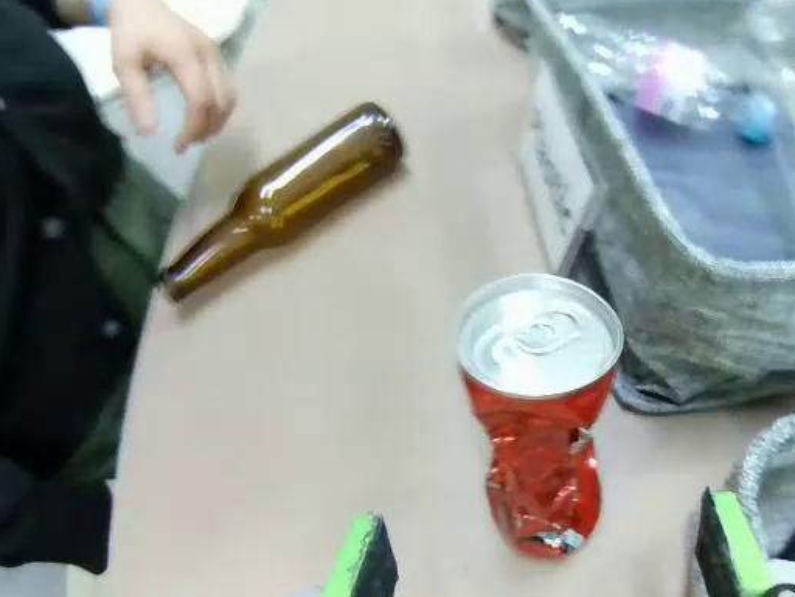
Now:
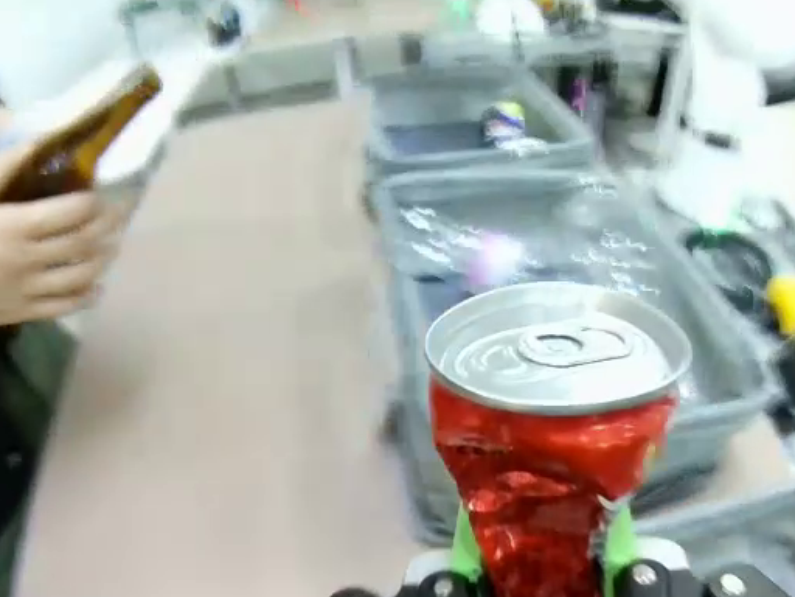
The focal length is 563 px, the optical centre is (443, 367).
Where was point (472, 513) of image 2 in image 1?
on the gripper
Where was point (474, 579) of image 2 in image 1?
on the gripper
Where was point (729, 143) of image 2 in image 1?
out of view
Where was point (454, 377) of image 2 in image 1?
moved
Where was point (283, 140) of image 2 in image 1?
out of view
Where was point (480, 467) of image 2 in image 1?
on the gripper
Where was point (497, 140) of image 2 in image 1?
out of view
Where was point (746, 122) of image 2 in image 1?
out of view
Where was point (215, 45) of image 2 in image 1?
out of view
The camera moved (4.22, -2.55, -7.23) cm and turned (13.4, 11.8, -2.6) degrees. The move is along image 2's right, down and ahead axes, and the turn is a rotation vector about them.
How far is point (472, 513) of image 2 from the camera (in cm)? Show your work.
In image 1: it moves with the camera, so can't triangulate
Estimated depth ~ 10.8 cm
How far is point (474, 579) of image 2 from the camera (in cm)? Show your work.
In image 1: it moves with the camera, so can't triangulate
Estimated depth ~ 11.3 cm
